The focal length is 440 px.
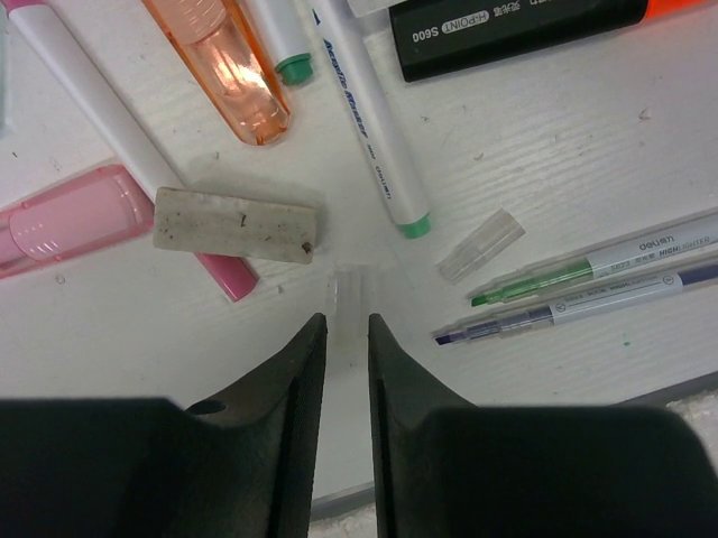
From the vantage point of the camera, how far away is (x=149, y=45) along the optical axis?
0.146m

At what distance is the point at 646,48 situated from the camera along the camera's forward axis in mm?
142

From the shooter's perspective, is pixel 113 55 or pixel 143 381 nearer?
pixel 113 55

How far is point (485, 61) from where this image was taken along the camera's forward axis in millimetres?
137

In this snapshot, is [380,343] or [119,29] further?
[119,29]

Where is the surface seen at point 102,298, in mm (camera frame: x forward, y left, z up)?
(180, 109, -11)

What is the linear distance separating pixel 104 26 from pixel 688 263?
0.224 m

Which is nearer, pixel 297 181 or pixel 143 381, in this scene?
pixel 297 181

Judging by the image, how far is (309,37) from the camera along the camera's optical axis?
14.3cm

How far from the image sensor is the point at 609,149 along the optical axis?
0.502 ft

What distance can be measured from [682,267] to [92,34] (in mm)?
226

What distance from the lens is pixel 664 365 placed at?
18.2 centimetres

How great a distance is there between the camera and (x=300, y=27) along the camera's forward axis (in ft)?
0.457

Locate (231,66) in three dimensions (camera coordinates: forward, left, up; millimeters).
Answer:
(138, 43, 66)

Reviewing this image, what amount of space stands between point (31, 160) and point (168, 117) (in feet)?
0.185

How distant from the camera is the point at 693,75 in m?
0.144

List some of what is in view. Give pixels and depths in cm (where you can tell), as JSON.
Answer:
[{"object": "grey-blue pen", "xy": [583, 300], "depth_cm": 16.6}, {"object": "small clear cap", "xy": [347, 286]}, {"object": "grey eraser", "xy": [233, 224], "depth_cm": 14.8}, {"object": "pink-tipped white pen", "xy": [90, 95], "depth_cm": 14.6}, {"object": "green pen", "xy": [583, 269], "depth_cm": 16.2}]

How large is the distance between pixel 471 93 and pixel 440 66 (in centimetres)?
1.7
